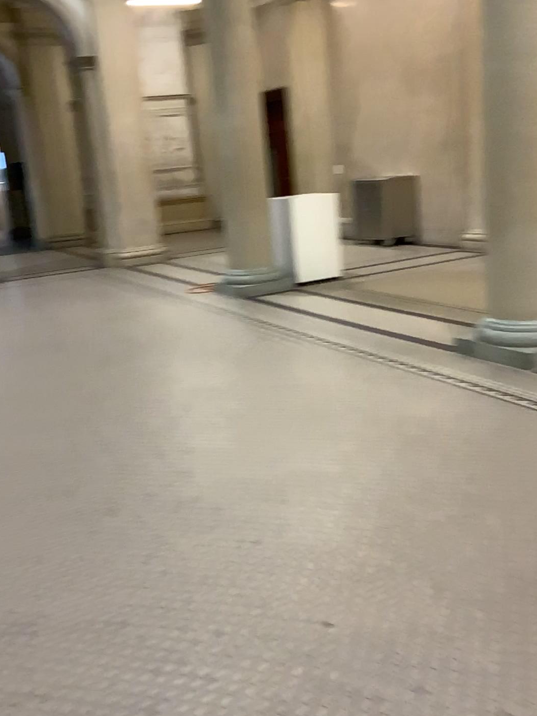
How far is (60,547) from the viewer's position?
3.29 meters

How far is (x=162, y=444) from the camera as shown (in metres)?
4.40

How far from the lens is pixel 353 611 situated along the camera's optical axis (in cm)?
268

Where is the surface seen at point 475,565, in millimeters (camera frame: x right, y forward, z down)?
(737, 2891, 742)

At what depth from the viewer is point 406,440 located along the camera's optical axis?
163 inches

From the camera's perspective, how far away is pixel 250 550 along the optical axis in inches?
123

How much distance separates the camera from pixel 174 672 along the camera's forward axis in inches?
95.6

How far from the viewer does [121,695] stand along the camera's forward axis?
234cm

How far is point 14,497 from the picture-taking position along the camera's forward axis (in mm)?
3851

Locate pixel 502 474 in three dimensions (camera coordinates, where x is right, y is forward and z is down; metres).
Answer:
(1.05, 3.64, 0.53)

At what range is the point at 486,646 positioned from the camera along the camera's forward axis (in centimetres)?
244

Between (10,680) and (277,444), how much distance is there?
206 cm

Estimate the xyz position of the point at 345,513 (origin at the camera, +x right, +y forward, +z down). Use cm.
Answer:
(32, 340, 65)
